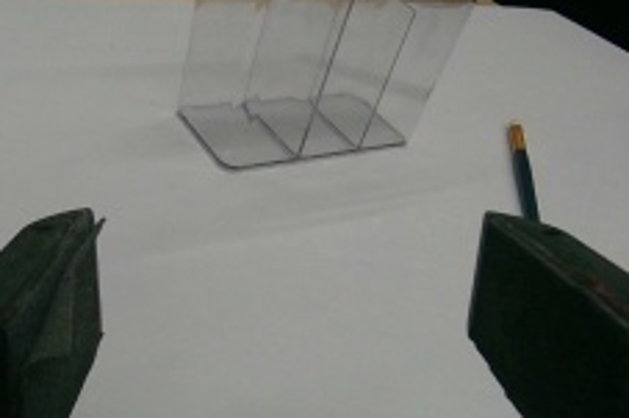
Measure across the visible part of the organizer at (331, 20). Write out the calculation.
True size ≈ 13.3 cm
Edge pixels: (192, 33), (446, 61)
Size in the image = sqrt((446 - 192)^2 + (61 - 33)^2) = 256 px
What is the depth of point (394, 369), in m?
0.215
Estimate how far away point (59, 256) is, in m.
0.082
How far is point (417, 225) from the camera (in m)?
0.290
